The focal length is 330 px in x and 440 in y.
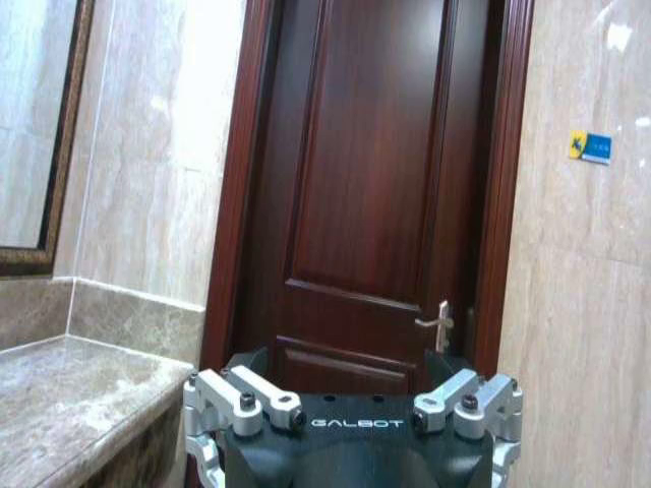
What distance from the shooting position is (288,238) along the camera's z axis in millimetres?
1030

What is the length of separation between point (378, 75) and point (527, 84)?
436 millimetres

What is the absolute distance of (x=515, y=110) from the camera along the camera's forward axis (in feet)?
3.084

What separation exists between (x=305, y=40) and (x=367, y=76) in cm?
21.8

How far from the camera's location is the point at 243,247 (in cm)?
94.7

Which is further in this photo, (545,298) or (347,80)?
(347,80)

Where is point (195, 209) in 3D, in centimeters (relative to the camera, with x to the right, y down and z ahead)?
(-37.5, -8.3, 94.0)

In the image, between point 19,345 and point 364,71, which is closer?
point 19,345

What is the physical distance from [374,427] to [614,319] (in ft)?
3.715

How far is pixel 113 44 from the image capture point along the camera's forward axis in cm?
97.1

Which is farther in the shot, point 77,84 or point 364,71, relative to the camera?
point 364,71

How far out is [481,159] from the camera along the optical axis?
3.307ft

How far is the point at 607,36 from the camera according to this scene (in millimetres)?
972

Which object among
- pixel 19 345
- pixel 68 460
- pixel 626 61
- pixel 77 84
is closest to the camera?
pixel 68 460

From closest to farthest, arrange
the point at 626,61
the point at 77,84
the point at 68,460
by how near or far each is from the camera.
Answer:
the point at 68,460, the point at 77,84, the point at 626,61

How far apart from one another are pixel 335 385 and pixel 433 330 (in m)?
0.326

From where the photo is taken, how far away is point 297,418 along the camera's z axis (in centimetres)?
12.6

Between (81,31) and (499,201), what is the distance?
1.196 meters

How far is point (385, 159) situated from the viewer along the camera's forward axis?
41.34 inches

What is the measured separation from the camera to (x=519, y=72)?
0.946 meters

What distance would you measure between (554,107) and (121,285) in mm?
1297

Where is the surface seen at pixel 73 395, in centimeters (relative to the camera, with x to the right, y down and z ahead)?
(-48.1, 20.9, 62.6)

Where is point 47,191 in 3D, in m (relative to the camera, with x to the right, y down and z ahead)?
(-0.688, -0.105, 0.812)
